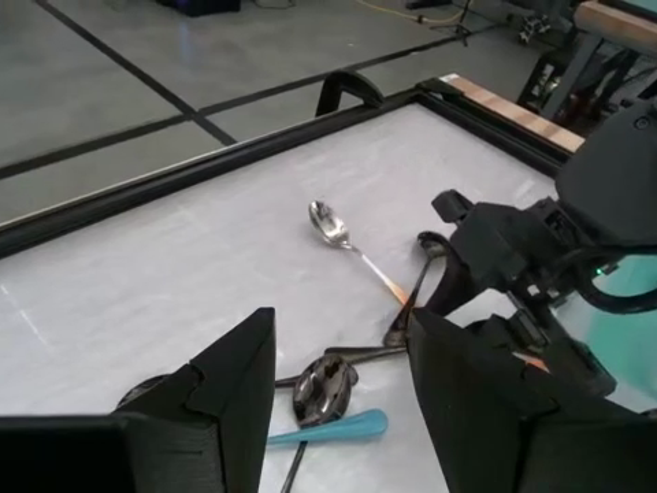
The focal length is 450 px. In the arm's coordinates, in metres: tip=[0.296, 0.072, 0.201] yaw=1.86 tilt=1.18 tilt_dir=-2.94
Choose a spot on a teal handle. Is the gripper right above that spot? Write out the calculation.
Teal handle: at (366, 425)
Going straight down, the gripper lands: below the picture
Offset right in the picture ≈ 0.073 m
Offset up in the picture ≈ 0.071 m
Picture right, in the arm's axes = (cos(yaw), sin(yaw)) = (cos(1.86), sin(1.86)) = (-0.285, 0.958)
Picture up, in the arm's axes = (-sin(yaw), cos(yaw)) = (-0.958, -0.285)
Move = offset right · picture right + offset up · picture up = 0.073 · (-0.285, 0.958) + 0.071 · (-0.958, -0.285) = (-0.089, 0.050) m
Goal = tip + move = (0.296, 0.072) + (-0.089, 0.050) = (0.207, 0.122) m
Length of the move = √((-0.089)² + 0.050²) = 0.102 m
Lined up (within 0.02 m)? 0.102 ≥ 0.02, so no
